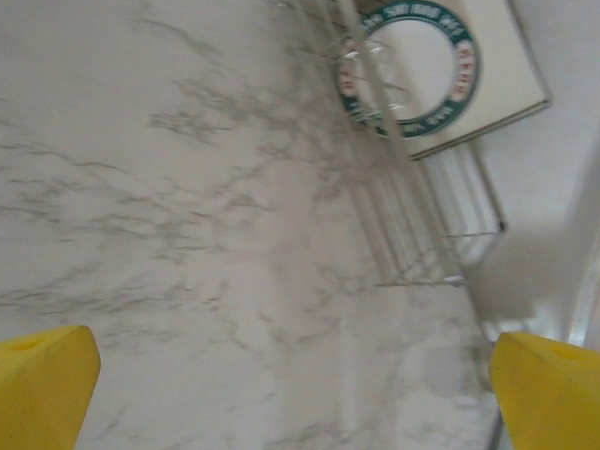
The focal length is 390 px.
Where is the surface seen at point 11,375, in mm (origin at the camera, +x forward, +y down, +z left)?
(68, 27, 52)

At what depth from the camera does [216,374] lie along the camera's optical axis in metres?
0.283

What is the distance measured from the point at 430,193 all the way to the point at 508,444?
0.460m

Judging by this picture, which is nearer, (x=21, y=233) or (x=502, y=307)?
(x=21, y=233)

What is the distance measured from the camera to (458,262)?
2.528 ft

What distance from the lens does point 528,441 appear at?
0.270 ft

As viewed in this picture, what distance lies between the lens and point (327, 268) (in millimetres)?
424

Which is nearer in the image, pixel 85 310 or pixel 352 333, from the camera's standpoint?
pixel 85 310

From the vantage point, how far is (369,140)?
602mm

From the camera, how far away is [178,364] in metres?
0.263

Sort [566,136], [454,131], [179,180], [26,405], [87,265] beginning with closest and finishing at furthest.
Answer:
1. [26,405]
2. [87,265]
3. [179,180]
4. [454,131]
5. [566,136]

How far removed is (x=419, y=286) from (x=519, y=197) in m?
0.291

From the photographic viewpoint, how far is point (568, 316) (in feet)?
2.309

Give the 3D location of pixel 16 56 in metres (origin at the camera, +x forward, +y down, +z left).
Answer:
(0.240, -0.106, 0.178)

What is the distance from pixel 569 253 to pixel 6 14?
2.661 feet

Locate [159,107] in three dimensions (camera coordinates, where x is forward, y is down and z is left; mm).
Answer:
(315, -95, 114)

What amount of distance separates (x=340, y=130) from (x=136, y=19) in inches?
11.49

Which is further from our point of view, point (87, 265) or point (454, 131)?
point (454, 131)

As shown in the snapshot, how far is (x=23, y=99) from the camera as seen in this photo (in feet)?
0.774

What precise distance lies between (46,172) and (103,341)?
0.109m

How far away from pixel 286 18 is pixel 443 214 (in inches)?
19.08

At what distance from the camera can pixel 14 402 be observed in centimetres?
6.8

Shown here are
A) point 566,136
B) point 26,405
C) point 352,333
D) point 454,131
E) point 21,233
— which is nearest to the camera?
point 26,405
